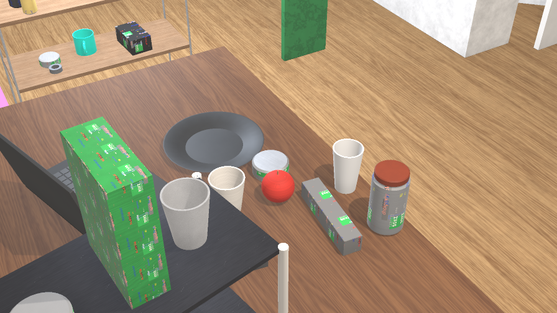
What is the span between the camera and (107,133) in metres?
0.847

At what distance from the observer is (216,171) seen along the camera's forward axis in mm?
1366

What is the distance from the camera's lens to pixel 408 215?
2419 millimetres

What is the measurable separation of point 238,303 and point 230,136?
522mm

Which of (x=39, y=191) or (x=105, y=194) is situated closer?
(x=105, y=194)

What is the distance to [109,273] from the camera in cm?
93.6

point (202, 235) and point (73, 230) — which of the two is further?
point (73, 230)

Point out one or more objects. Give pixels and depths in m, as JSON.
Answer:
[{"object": "box", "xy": [118, 210], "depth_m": 0.780}, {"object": "cup", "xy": [189, 220], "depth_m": 0.929}, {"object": "jar", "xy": [388, 197], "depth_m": 1.261}]

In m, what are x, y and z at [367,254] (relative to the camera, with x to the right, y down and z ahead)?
(0.178, 0.197, 1.293)

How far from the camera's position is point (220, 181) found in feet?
4.542

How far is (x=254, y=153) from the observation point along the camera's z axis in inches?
59.80

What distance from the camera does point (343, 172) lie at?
54.75 inches

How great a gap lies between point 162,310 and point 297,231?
49.9 centimetres

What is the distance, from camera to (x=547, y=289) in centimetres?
214.2

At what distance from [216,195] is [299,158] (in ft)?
1.610

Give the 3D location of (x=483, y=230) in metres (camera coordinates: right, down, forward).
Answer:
(0.752, 0.272, 2.357)

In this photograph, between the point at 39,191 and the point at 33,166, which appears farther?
the point at 39,191

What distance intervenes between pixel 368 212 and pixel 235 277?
475mm
